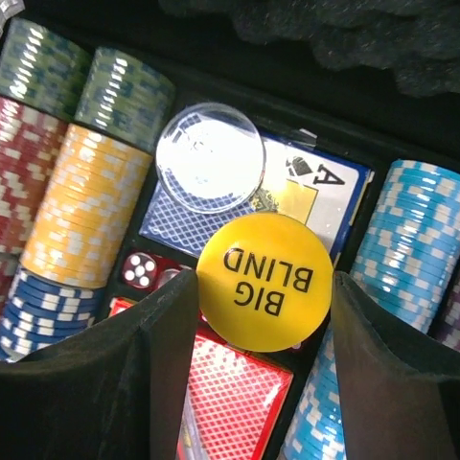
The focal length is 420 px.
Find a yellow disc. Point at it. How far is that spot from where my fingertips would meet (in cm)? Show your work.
Where the fingertips would meet: at (264, 280), depth ≈ 14.9 cm
Yellow disc: at (265, 264), depth ≈ 14.7 cm
Forward = object depth - fingertip depth = 14.7 - 14.9 = -0.2 cm
Right of the fingertips ≈ 0.1 cm
Down from the fingertips ≈ -0.6 cm
Straight-line distance = sqrt(forward^2 + right^2 + down^2) = sqrt((-0.2)^2 + 0.1^2 + (-0.6)^2) = 0.6 cm
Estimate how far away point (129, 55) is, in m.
0.18
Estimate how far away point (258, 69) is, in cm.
17.7
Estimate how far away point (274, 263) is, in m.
0.15
